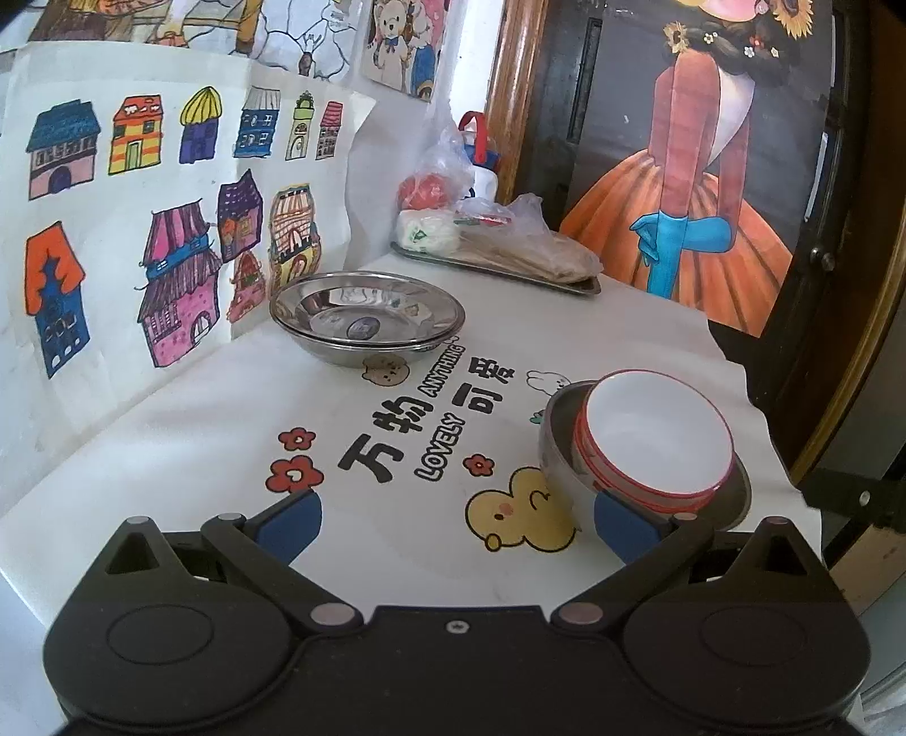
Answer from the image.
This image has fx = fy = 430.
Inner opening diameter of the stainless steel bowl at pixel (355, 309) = 15.0 centimeters
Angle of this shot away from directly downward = 60°
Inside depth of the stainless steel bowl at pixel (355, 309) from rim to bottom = 2.6 centimeters
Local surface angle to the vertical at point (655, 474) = 85°
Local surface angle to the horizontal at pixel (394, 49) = 87°
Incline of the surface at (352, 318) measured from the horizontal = 4°
